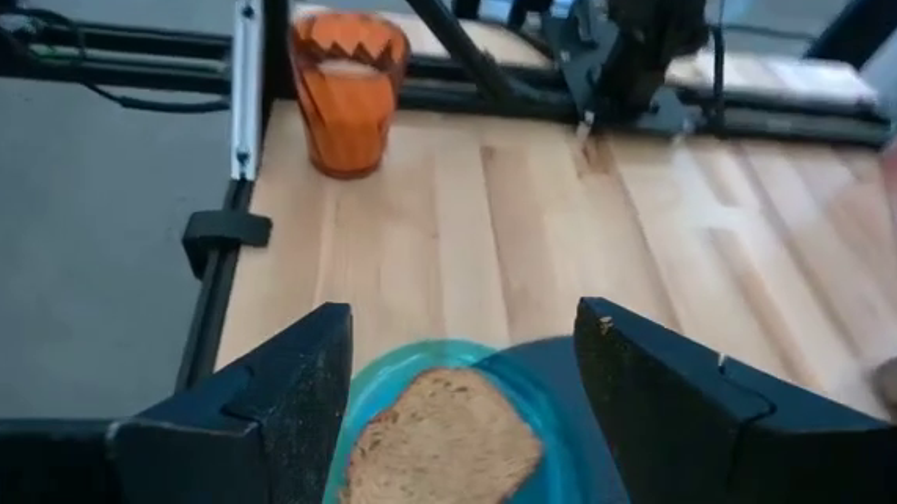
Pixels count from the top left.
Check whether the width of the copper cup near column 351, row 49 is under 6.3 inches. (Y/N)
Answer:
Y.
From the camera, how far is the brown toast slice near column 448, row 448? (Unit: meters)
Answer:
Roughly 0.30 meters.
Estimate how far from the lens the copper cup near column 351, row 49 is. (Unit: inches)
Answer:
The copper cup near column 351, row 49 sits about 16 inches away.
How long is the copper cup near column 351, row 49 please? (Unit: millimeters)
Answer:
close to 132 millimeters
